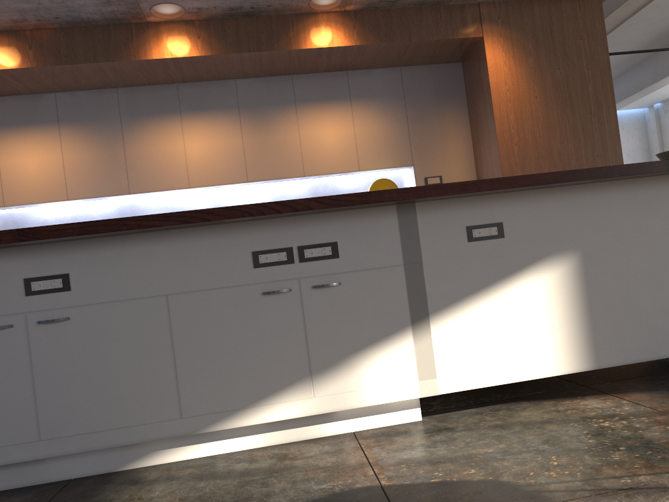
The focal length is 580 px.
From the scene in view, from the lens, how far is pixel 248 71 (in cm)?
483

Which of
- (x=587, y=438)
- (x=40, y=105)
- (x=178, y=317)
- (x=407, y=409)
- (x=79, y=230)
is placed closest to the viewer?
(x=587, y=438)

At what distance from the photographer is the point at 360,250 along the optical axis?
7.76 ft

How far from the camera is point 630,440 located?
1.87 m

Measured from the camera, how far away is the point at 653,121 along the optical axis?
14.8 meters

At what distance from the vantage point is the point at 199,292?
2270 millimetres

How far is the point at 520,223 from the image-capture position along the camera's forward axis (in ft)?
8.11

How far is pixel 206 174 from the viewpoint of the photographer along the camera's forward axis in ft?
16.1

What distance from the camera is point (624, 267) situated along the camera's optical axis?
2532 mm

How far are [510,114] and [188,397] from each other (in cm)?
356

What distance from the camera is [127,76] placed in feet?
15.1

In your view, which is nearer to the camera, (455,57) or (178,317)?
(178,317)

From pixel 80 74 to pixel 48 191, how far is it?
38.5 inches

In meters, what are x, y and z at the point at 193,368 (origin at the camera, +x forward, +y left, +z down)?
(2.26, 0.65, 0.41)

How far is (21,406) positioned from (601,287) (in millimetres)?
2380

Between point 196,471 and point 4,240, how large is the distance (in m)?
1.08

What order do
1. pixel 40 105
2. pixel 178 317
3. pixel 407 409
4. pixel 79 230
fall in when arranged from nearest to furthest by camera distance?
pixel 79 230
pixel 178 317
pixel 407 409
pixel 40 105

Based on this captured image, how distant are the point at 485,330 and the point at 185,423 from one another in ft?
4.16

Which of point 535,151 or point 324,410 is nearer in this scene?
point 324,410

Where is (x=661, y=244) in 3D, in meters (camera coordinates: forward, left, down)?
(2.56, -1.34, -0.08)

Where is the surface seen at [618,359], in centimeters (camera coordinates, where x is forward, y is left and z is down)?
(251, -113, 42)

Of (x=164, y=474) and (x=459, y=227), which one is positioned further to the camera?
(x=459, y=227)

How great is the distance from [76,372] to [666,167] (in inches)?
99.4
